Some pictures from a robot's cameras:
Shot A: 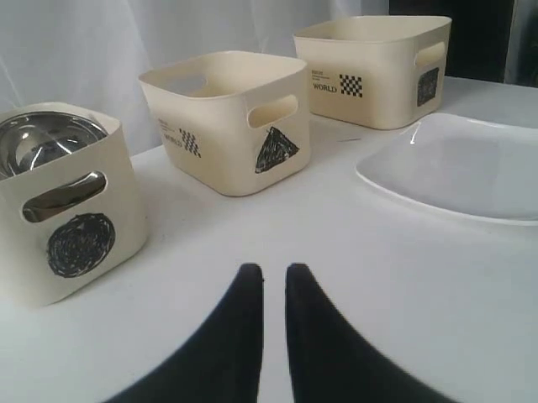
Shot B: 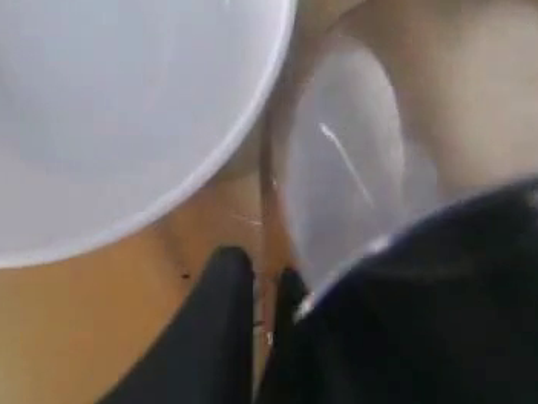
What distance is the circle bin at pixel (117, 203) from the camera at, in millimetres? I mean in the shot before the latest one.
about 430 millimeters

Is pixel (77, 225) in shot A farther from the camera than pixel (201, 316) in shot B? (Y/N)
Y

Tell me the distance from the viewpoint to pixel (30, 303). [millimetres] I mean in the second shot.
about 278 millimeters

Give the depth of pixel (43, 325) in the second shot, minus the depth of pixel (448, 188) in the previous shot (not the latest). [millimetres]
-210 millimeters

